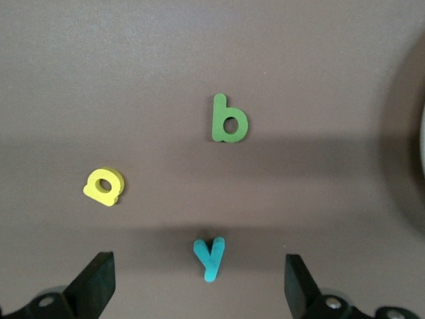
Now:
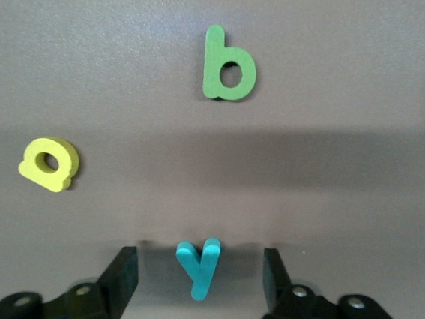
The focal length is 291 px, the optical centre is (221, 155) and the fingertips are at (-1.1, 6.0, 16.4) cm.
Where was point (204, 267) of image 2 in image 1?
[213, 257]
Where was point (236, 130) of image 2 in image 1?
[235, 161]
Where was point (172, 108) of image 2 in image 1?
[189, 147]
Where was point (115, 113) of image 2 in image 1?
[150, 151]
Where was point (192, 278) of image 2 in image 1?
[204, 265]
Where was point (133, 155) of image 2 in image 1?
[162, 179]
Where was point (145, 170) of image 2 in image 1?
[171, 190]
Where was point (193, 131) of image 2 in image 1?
[204, 162]
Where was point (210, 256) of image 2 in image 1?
[218, 249]
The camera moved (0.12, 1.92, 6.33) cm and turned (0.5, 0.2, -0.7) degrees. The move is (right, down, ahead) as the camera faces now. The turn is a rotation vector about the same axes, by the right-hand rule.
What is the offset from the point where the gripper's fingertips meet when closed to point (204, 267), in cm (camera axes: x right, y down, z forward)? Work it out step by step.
Match in image 1: (213, 257)
Lens distortion: small
Without the rotation = (213, 257) rotated by (-0.5, -0.2, 0.7) degrees = (211, 260)
Shift in x = 211 − 204 = 7 px, too small to triangulate
Depth ≈ 15.4 cm
Right of the camera = (x − centre x) × depth / focal length = (204 − 221) × 15.4 / 291 = -0.9 cm
Down from the camera = (y − centre y) × depth / focal length = (267 − 155) × 15.4 / 291 = 5.9 cm
Offset = (right, down, depth) − fingertips = (-0.9, 5.9, 15.4) − (-1.1, 6.0, 16.4) = (0.2, -0.1, -1.0) cm
Is that point where the fingertips would close? yes
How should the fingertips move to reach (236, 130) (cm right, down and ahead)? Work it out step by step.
Match in image 1: (235, 161)
Lens distortion: small
Without the rotation = (235, 161) rotated by (-0.5, -0.2, 0.7) degrees = (234, 164)
Shift in y = 164 − 130 = 34 px
Pixels from centre = 164 − 155 = 9 px
Depth = (focal length × move down − pixels from centre × move ahead) / shift = (291 × 1.92 − 9 × 6.33) / 34 = (558.72 − 56.97) / 34 = 501.75 / 34 = 14.8 cm
Right of the camera = (x − centre x) × depth / focal length = (236 − 221) × 14.8 / 291 = 0.8 cm
Down from the camera = (y − centre y) × depth / focal length = (130 − 155) × 14.8 / 291 = -1.3 cm
Offset = (right, down, depth) − fingertips = (0.8, -1.3, 14.8) − (-1.1, 6.0, 16.4) = (1.9, -7.3, -1.6) cm
Is that point where the fingertips would close? no
